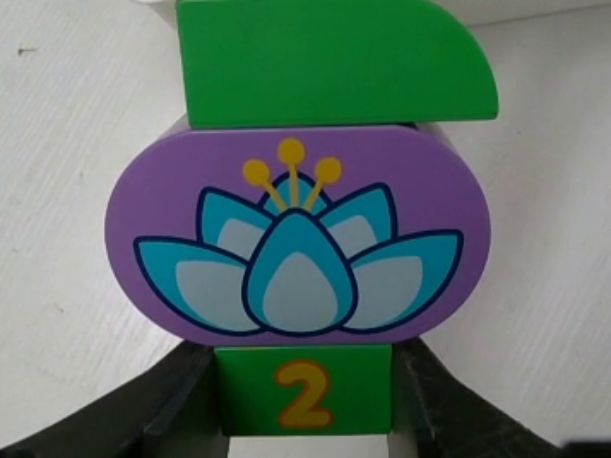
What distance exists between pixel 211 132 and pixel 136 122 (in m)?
0.271

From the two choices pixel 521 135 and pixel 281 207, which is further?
pixel 521 135

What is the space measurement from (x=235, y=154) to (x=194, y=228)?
0.046ft

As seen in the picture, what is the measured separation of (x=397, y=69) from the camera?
101mm

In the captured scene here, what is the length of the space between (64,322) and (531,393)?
24.0 centimetres

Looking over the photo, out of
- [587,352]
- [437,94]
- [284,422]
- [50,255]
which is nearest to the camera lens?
[437,94]

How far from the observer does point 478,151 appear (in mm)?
344

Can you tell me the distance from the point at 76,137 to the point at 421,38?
0.978ft

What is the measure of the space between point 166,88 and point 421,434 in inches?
12.18

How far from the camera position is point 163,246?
0.111 m

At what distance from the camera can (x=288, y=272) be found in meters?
0.112

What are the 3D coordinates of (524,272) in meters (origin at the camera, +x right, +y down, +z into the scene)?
(0.111, 0.022, 0.334)

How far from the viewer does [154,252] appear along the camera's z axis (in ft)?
0.365

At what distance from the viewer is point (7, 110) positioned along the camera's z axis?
36.7 cm

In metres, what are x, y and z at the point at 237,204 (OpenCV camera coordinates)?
(-0.011, -0.004, 0.108)

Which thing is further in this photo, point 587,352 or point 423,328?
point 587,352

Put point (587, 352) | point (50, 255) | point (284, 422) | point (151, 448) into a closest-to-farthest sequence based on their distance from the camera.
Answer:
point (151, 448) < point (284, 422) < point (587, 352) < point (50, 255)

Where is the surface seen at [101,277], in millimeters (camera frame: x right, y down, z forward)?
(-105, 26, 351)

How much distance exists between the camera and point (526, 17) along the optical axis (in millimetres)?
352

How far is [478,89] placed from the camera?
101mm

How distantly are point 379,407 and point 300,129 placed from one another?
0.056 m

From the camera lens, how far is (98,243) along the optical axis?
354 millimetres

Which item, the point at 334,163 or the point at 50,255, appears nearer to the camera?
the point at 334,163
